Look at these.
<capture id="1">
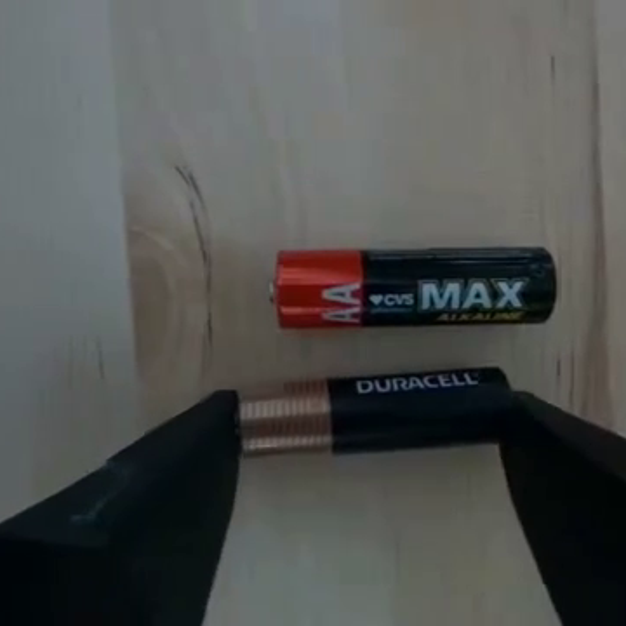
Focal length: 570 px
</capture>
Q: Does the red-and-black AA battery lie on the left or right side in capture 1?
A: right
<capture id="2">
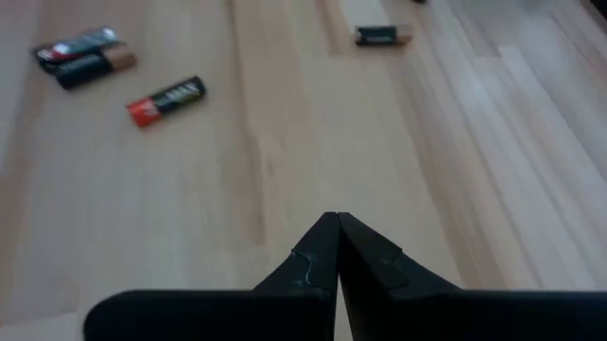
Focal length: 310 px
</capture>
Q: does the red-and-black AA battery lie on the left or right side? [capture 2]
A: left
